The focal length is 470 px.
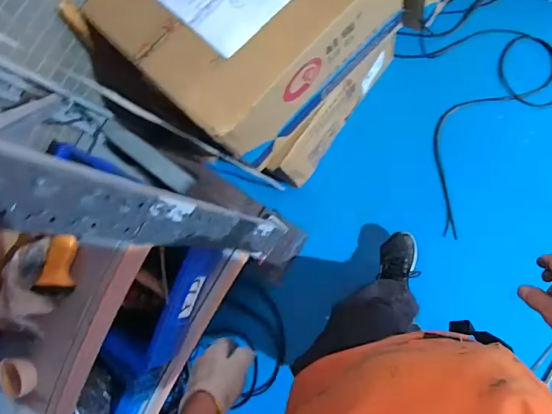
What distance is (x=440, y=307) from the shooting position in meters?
1.216

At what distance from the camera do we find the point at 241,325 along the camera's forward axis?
4.161 feet

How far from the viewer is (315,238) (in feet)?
4.309

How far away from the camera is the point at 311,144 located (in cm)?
118.0

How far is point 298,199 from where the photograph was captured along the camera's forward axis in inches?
51.87

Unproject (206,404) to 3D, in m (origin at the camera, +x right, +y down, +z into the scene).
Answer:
(-0.096, 0.242, 0.546)

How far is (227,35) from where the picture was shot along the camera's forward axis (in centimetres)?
84.4

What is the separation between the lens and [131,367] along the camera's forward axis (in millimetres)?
931

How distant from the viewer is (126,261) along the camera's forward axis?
644 mm

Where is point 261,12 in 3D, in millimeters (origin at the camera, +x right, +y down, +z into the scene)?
(-42, -367, 833)

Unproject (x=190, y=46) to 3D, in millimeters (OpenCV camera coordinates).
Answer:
(-177, -309, 861)

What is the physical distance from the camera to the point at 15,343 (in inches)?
24.88
